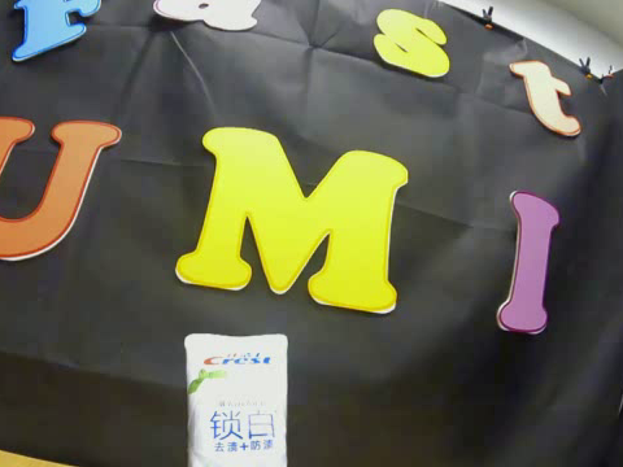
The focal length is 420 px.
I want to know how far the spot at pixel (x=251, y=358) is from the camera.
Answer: 12.5 centimetres.
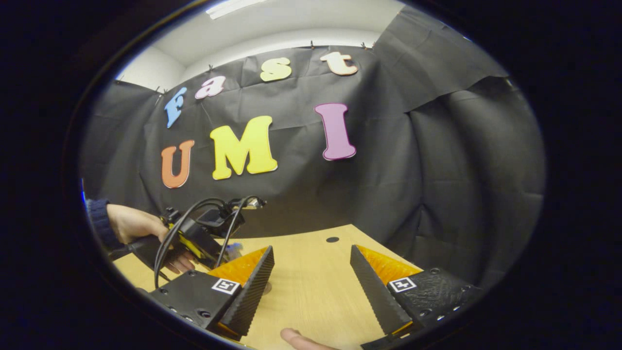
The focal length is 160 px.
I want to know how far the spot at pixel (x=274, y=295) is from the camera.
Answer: 28.4 centimetres.
